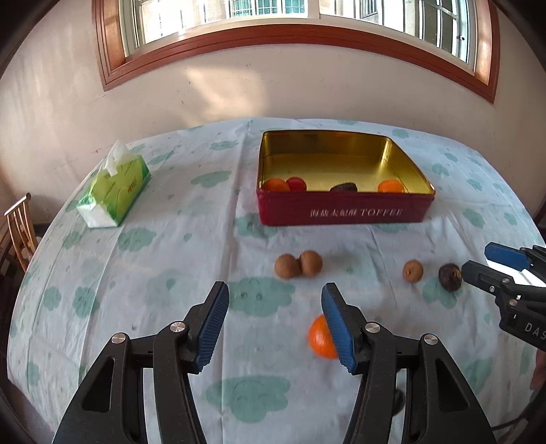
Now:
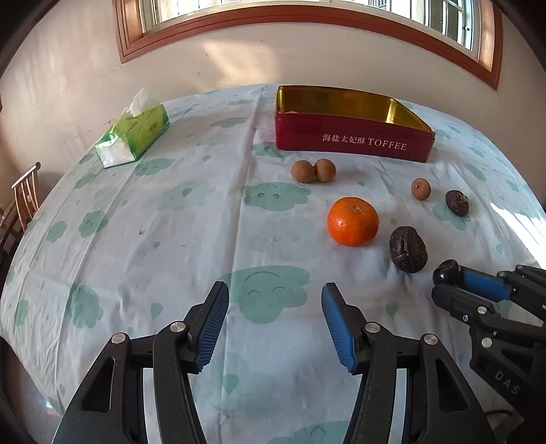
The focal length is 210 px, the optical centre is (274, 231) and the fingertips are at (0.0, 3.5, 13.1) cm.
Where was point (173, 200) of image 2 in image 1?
[159, 294]
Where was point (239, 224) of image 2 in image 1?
[224, 331]
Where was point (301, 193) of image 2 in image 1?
[285, 292]
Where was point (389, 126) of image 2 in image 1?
[384, 193]
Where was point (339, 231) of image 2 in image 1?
[319, 347]
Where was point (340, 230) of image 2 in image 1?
[321, 347]
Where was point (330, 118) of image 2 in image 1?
[318, 194]
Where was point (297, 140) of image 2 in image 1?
[281, 218]
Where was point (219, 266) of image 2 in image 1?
[209, 373]
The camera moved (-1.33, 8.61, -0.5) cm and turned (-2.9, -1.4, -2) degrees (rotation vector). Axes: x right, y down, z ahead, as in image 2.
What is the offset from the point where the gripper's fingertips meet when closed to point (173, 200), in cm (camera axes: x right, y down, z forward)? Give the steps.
Same point in image 1: (159, 294)
Lens distortion: too large to triangulate
Depth by eye ≈ 20.7 cm
Right of the camera ≈ -10.9 cm
Down from the camera ≈ -3.3 cm
From the fingertips = (right, down, depth) − fingertips = (-10.9, -3.3, 20.7) − (0.0, 3.5, 13.1) = (-10.9, -6.8, 7.6) cm
If I closed now, would that point be between the fingertips? no
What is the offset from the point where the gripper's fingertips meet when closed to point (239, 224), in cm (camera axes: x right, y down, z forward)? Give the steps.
Same point in image 1: (224, 331)
Lens distortion: too large to triangulate
Depth by eye ≈ 18.1 cm
Right of the camera = (x − centre x) × depth / focal length = (239 − 274) × 18.1 / 210 = -3.0 cm
Down from the camera = (y − centre y) × depth / focal length = (224 − 231) × 18.1 / 210 = -0.6 cm
From the fingertips = (right, down, depth) − fingertips = (-3.0, -0.6, 18.1) − (0.0, 3.5, 13.1) = (-3.0, -4.1, 5.0) cm
If I closed now, would that point be between the fingertips? no
